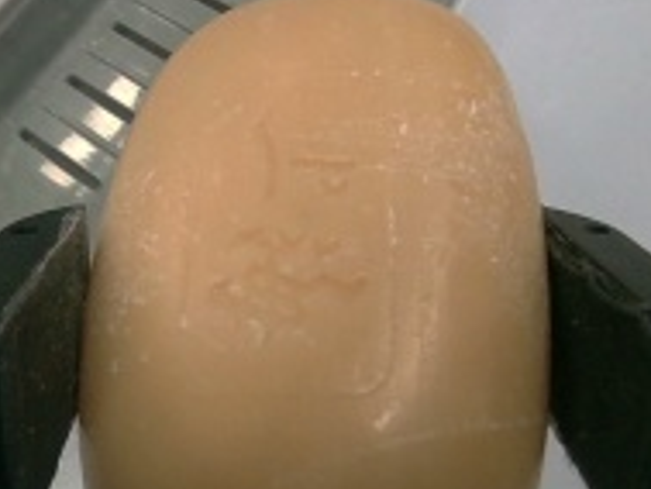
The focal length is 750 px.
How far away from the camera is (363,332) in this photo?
8.1 centimetres

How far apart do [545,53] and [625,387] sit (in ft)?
0.471

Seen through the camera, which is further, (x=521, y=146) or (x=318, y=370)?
(x=521, y=146)

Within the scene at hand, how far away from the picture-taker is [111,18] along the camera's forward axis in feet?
0.577

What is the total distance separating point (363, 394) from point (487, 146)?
0.116 feet

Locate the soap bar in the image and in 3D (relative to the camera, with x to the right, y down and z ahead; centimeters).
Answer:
[315, 332], at (-0.1, 0.9, 8.0)

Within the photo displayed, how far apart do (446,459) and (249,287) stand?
0.028 m

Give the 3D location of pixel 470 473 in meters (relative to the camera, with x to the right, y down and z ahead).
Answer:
(0.015, 0.025, 0.081)

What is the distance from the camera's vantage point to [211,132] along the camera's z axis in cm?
9.2

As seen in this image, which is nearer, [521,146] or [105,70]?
[521,146]

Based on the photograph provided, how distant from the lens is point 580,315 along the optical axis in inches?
3.63

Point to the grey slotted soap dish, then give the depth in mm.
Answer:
(43, 74), 170 mm

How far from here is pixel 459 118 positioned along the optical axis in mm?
94

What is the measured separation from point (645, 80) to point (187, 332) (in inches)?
6.66

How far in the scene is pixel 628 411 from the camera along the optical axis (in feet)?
0.270

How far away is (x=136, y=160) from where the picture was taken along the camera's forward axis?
0.096 metres

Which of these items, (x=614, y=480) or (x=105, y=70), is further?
(x=105, y=70)

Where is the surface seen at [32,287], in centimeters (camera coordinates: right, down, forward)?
(-3.2, 0.5, 7.9)

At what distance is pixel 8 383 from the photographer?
0.235ft
